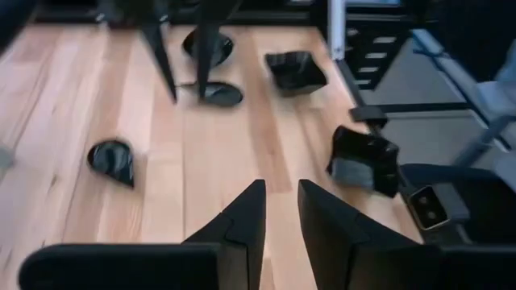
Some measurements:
Are the gripper fingertips closer than 30 cm to the roundish black plate seen at x=224, y=44? Answer yes or no. -> no
